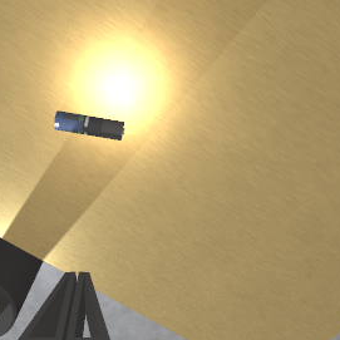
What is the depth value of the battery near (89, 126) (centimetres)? 29 centimetres.
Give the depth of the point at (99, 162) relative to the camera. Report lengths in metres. 0.32 metres.
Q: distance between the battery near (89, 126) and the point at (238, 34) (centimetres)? 16 centimetres.
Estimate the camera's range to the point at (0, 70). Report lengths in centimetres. 28 centimetres.
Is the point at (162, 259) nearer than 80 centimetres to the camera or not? Yes.
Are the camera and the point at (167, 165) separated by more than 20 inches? No.
